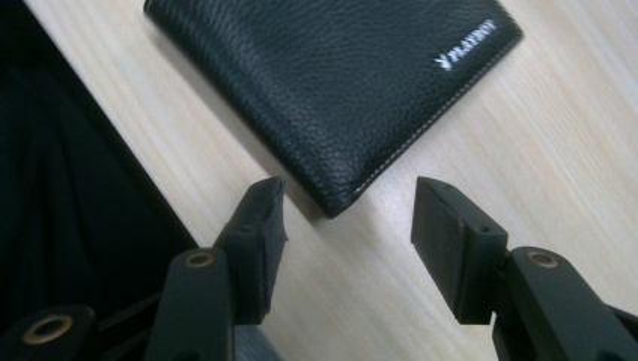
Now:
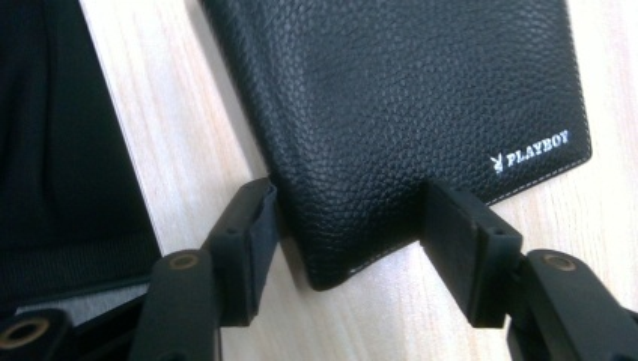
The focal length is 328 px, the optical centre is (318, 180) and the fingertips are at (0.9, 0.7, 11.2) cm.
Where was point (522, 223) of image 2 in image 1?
[493, 114]
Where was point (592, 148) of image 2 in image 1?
[519, 27]
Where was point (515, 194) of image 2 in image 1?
[473, 87]
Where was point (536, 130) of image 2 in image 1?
[462, 26]
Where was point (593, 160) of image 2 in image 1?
[529, 40]
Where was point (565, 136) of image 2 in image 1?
[490, 24]
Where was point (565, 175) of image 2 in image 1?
[508, 57]
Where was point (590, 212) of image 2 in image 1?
[550, 84]
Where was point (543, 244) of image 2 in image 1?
[522, 125]
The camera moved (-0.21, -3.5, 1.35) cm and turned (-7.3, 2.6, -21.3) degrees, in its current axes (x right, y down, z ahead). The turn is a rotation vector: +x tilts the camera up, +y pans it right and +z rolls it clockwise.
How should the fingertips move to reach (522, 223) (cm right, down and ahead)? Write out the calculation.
In image 1: (493, 114)
Lens distortion: small
Without the rotation = (493, 114) rotated by (7.3, -2.6, 21.3) degrees = (497, 139)
Parallax in y = 139 - 223 = -84 px
Pixels from centre = 139 - 180 = -41 px
Depth = (focal length · move down - pixels from centre · move ahead) / parallax = (328 · (-3.5) - (-41) · 1.35) / (-84) = (-1148 - (-55.35)) / (-84) = -1092.65 / (-84) = 13.0 cm
Right of the camera = (x - centre x) · depth / focal length = (522 - 318) · 13.0 / 328 = 8.1 cm
Down from the camera = (y - centre y) · depth / focal length = (223 - 180) · 13.0 / 328 = 1.7 cm
From the fingertips = (right, down, depth) - fingertips = (8.1, 1.7, 13.0) - (0.9, 0.7, 11.2) = (7.2, 1.0, 1.8) cm
If I closed now, would that point be between the fingertips? no
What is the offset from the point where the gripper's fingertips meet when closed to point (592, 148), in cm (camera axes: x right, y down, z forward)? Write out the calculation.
In image 1: (519, 27)
Lens distortion: small
Without the rotation = (519, 27) rotated by (7.3, -2.6, 21.3) degrees = (559, 65)
Parallax in y = 65 - 148 = -83 px
Pixels from centre = 65 - 180 = -115 px
Depth = (focal length · move down - pixels from centre · move ahead) / parallax = (328 · (-3.5) - (-115) · 1.35) / (-83) = (-1148 - (-155.25)) / (-83) = -992.75 / (-83) = 12.0 cm
Right of the camera = (x - centre x) · depth / focal length = (592 - 318) · 12.0 / 328 = 10.0 cm
Down from the camera = (y - centre y) · depth / focal length = (148 - 180) · 12.0 / 328 = -1.2 cm
From the fingertips = (right, down, depth) - fingertips = (10.0, -1.2, 12.0) - (0.9, 0.7, 11.2) = (9.1, -1.9, 0.8) cm
If I closed now, would that point be between the fingertips? no
